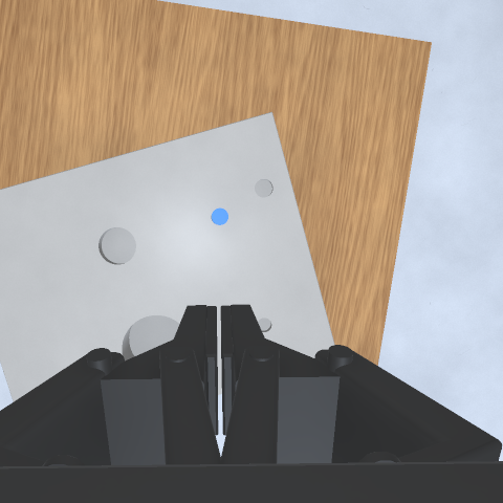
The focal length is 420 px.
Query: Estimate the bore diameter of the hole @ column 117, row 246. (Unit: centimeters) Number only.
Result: 2.3
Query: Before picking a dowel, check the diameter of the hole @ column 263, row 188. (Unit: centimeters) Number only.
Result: 1.1
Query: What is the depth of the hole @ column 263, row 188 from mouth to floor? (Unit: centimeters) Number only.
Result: 0.3
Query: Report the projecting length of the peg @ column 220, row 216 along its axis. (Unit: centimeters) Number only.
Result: 1.6
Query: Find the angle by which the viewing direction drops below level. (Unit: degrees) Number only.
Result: 83
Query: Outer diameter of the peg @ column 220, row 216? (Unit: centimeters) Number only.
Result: 1.0
